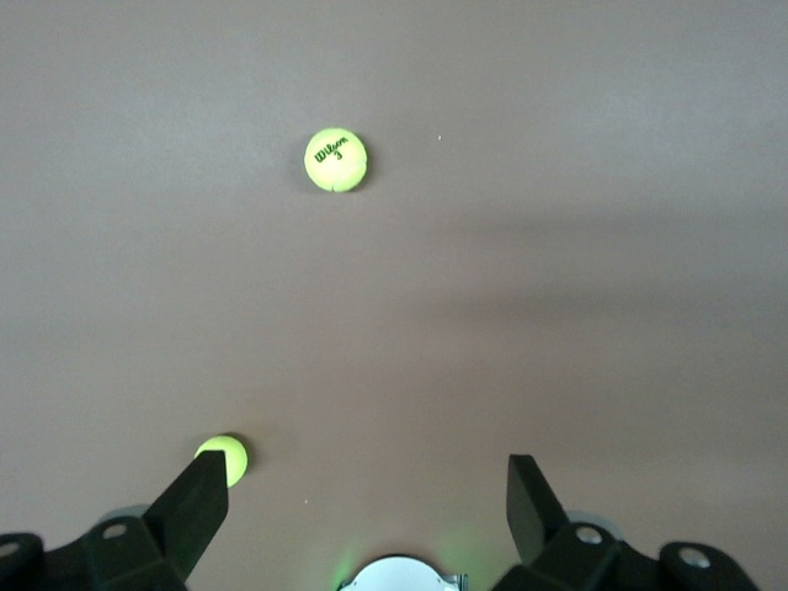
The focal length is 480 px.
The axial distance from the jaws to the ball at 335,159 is 14.1 inches.
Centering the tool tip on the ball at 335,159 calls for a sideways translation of 2.2 inches left.
